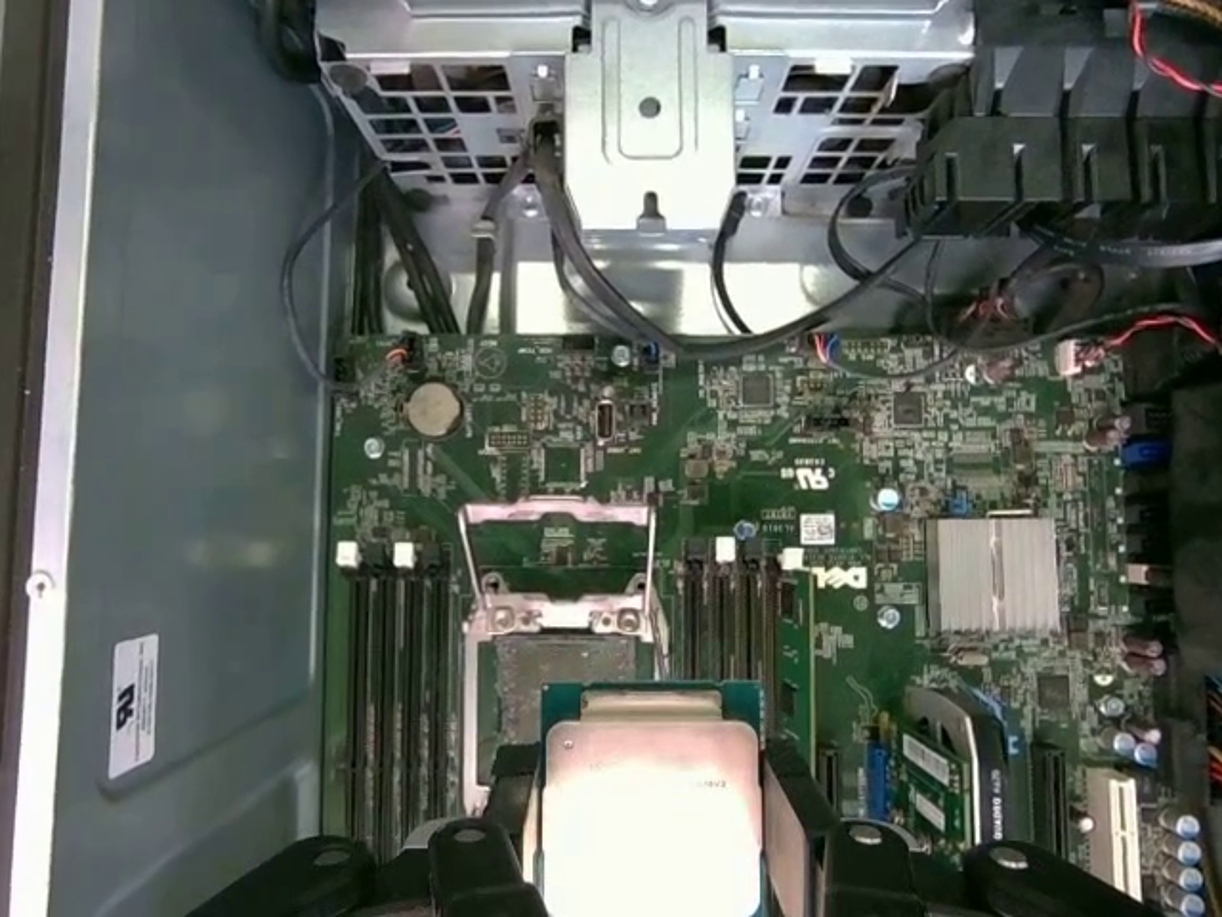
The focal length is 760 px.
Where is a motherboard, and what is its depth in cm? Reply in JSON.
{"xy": [892, 553], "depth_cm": 28.4}
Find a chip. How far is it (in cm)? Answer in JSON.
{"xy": [757, 383], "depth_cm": 29.0}
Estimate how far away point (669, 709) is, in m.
0.154
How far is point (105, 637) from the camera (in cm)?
16.3
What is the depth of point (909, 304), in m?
0.304
